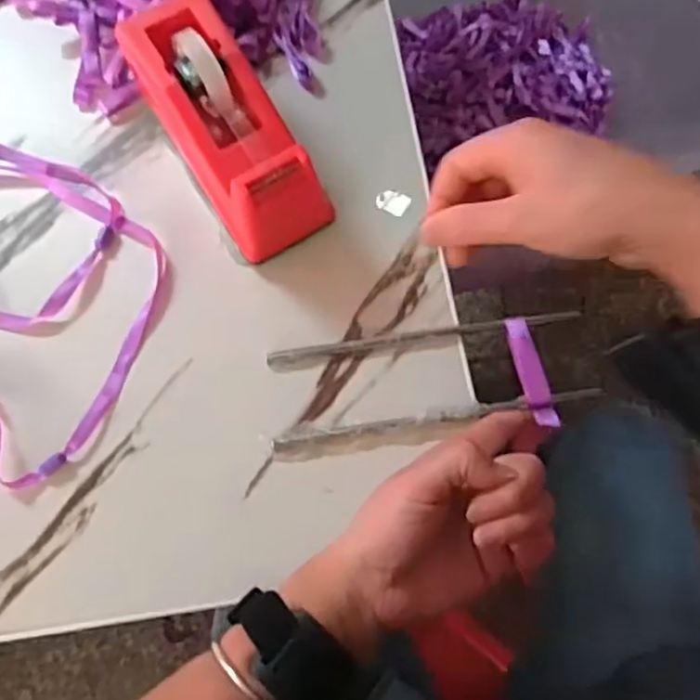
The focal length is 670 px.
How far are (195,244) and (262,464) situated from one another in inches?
5.72

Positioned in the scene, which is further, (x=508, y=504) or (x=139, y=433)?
(x=139, y=433)

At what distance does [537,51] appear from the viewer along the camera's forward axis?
2.761ft

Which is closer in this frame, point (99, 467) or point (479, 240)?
point (479, 240)

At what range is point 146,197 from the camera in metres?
0.428

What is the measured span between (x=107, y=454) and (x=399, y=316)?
0.184 meters

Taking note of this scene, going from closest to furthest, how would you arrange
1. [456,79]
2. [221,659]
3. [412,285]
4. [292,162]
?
[221,659] < [292,162] < [412,285] < [456,79]

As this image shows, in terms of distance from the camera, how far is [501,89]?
2.642 feet

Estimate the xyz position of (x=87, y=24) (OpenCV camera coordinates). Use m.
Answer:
(-0.179, -0.222, 0.456)

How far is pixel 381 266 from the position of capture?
16.00 inches

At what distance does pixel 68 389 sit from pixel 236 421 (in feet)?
0.326

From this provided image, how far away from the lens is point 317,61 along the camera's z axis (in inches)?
18.15

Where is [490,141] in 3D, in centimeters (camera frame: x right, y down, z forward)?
(6.6, -9.8, 31.3)

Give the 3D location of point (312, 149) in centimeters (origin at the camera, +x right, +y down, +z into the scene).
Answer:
(-2.4, -13.0, 43.2)

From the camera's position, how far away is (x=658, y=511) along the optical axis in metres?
0.541

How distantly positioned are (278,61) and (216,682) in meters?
0.382

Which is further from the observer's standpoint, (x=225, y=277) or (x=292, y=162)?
(x=225, y=277)

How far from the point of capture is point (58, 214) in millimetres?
426

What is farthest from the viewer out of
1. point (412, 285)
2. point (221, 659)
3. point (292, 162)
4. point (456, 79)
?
point (456, 79)

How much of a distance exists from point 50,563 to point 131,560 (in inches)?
1.75

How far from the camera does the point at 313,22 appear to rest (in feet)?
1.519

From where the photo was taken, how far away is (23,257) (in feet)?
1.368

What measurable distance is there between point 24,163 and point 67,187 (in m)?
0.037
